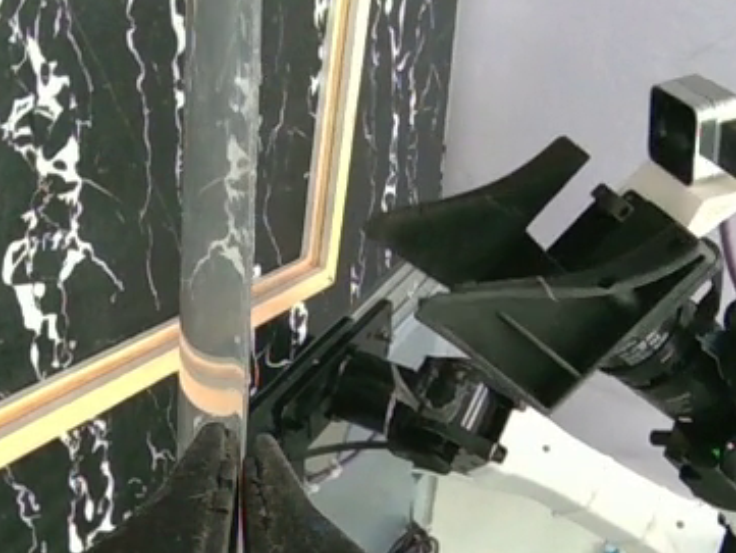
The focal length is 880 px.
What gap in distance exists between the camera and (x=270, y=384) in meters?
0.667

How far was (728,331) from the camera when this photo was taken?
0.461m

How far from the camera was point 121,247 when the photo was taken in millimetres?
453

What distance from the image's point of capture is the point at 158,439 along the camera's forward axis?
1.744 feet

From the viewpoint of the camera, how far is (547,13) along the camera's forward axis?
836 millimetres

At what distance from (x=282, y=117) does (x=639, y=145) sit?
1.353 ft

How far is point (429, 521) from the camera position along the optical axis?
3.857 ft

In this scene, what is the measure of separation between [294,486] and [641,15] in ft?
2.546

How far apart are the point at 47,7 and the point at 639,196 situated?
290 millimetres

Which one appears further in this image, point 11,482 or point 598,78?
point 598,78

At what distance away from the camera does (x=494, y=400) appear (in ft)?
2.303

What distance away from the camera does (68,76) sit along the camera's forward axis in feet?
1.271

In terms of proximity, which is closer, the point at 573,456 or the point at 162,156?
the point at 162,156

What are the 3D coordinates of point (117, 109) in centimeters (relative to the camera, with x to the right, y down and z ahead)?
(-12.3, -8.2, 42.4)

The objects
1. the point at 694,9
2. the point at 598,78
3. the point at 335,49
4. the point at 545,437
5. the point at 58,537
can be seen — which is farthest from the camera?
the point at 598,78

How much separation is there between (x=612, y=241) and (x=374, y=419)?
0.336 meters

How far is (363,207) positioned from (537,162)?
0.263 metres

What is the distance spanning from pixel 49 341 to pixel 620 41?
60.0 cm

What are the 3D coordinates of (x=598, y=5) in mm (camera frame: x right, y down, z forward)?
(197, -235, 815)

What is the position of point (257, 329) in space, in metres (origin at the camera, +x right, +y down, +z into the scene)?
(-0.079, 0.038, 0.618)

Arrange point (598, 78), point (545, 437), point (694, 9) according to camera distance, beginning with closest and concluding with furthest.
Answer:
point (545, 437)
point (694, 9)
point (598, 78)

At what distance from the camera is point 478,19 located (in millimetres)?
863

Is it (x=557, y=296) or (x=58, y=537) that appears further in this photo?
(x=58, y=537)
